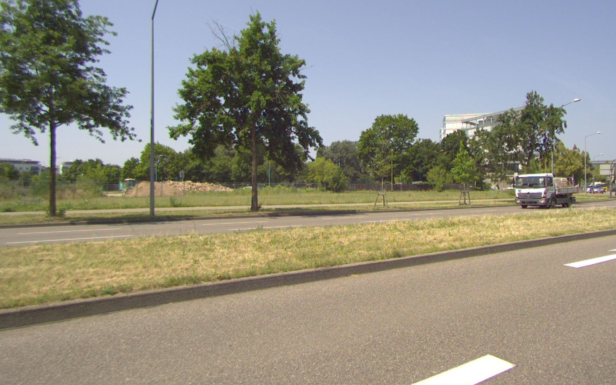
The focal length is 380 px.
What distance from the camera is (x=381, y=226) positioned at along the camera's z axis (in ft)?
34.3

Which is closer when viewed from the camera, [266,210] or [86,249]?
[86,249]

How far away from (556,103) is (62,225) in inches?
1646

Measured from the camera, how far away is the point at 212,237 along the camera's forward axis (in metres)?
8.55

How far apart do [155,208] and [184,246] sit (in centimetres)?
1614

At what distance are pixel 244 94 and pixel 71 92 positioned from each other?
7.39 metres

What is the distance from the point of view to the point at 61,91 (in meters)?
15.5

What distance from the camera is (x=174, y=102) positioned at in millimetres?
20325

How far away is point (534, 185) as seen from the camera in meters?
28.2

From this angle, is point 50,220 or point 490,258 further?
point 50,220

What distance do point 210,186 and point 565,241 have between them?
58.1 m

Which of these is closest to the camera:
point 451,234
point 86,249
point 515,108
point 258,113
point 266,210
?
point 86,249

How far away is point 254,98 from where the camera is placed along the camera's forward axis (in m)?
19.1

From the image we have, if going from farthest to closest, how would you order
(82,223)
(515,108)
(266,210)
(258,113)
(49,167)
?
(515,108) → (258,113) → (266,210) → (49,167) → (82,223)

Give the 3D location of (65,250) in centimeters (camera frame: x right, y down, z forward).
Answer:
(-416, 96, 676)

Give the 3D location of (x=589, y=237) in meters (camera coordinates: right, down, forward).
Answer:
(7.66, 1.18, 10.13)

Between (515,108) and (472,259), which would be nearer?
(472,259)

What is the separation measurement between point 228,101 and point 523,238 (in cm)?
1712

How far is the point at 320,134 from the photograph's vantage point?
23070 millimetres

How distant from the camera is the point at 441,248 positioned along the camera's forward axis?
755 centimetres

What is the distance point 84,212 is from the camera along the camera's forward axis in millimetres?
19530

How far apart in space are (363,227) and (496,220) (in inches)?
185

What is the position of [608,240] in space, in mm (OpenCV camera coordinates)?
(7689, 1191, 9515)
